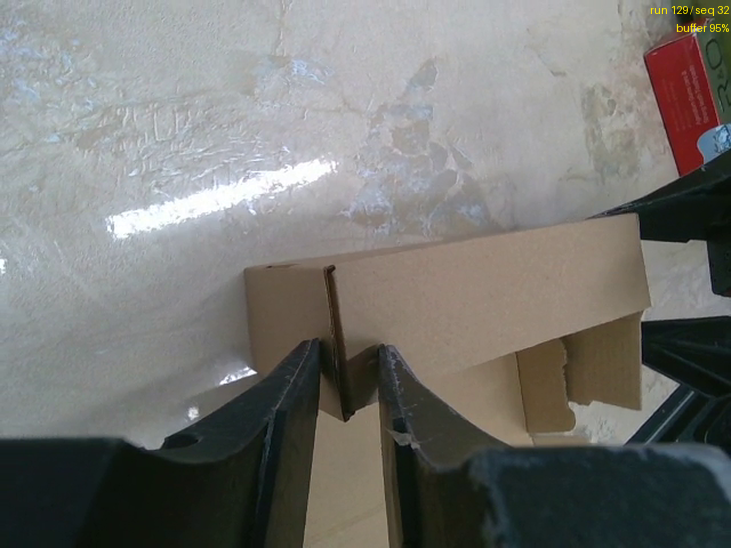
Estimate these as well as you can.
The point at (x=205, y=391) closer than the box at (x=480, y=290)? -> No.
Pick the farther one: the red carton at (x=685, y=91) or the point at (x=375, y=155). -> red carton at (x=685, y=91)
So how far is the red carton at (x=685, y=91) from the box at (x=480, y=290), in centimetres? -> 36.2
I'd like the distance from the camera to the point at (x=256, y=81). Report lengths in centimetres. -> 21.6
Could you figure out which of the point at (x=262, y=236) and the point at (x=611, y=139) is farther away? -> point at (x=611, y=139)
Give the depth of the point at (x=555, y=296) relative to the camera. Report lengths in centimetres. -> 19.0
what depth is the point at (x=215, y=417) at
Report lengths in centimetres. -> 8.5
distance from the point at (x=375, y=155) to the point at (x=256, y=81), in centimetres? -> 7.3
